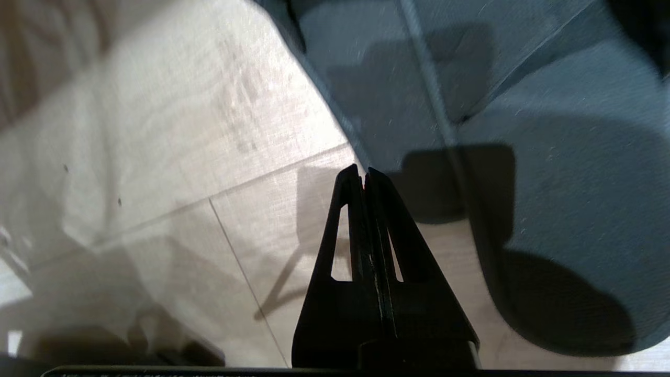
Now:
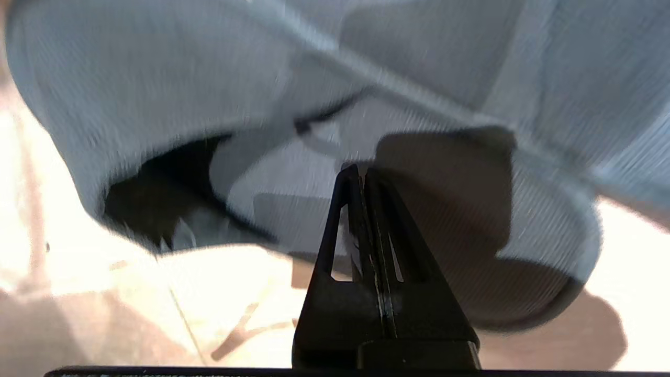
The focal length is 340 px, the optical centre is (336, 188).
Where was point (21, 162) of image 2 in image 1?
[100, 130]
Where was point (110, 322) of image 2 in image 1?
[171, 263]
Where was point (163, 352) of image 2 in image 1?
[216, 285]
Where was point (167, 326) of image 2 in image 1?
[220, 260]
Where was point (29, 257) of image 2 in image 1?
[103, 212]
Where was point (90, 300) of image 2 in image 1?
[154, 245]
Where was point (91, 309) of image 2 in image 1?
[155, 253]
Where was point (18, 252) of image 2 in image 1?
[94, 209]
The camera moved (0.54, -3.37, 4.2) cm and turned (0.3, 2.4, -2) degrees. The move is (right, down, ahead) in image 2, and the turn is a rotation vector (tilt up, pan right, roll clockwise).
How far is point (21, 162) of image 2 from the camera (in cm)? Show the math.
In image 1: (100, 130)
Lens distortion: small
With the camera's turn undone = (100, 130) rotated by (-0.3, -2.4, 2) degrees = (81, 121)
Disparity in x = 81 − 21 = 60 px
Pixels from centre = 81 − 336 = -255 px
Depth = (focal length × move right − pixels from centre × move ahead) ÷ disparity = (340 × 0.54 − (-255) × 4.2) ÷ 60 = (183.6 − (-1071)) ÷ 60 = 1254.6 ÷ 60 = 20.9 cm
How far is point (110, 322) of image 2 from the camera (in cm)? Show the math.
In image 1: (171, 263)
Lens distortion: small
With the camera's turn undone = (171, 263) rotated by (-0.3, -2.4, 2) degrees = (150, 260)
Disparity in y = 260 − 322 = -62 px
Pixels from centre = 260 − 188 = 72 px
Depth = (focal length × move down − pixels from centre × move ahead) ÷ disparity = (340 × (-3.37) − 72 × 4.2) ÷ (-62) = (-1145.8 − 302.4) ÷ (-62) = -1448.2 ÷ (-62) = 23.4 cm
